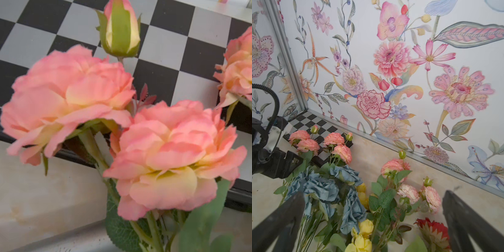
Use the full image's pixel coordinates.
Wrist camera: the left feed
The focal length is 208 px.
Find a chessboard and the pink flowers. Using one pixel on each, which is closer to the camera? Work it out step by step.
Chessboard: at (20, 39), depth ≈ 17.0 cm
Pink flowers: at (171, 159), depth ≈ 9.2 cm
Compare the depths: 9.2 < 17.0
Closer to the camera: pink flowers
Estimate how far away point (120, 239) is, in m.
0.135
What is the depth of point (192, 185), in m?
0.094
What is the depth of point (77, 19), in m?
0.179
